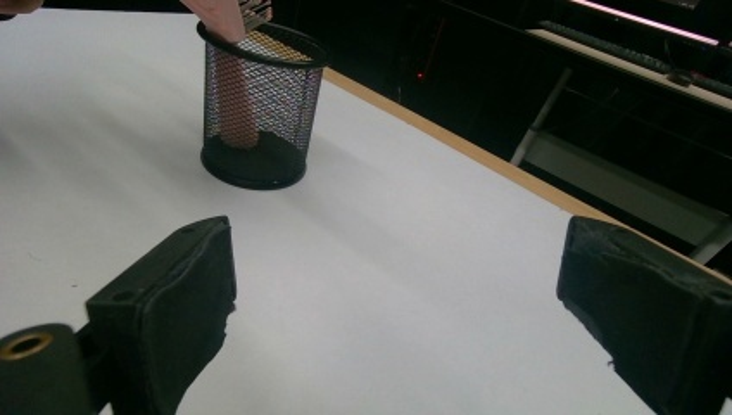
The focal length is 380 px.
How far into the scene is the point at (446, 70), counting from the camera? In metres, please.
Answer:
1.70
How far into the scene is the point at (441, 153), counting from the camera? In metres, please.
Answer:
0.42
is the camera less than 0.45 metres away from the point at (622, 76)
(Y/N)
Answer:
N
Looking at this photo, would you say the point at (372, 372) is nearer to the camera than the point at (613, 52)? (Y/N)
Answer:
Y
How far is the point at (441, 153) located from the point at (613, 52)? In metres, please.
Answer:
1.17
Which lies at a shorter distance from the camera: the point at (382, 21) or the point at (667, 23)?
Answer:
point at (667, 23)
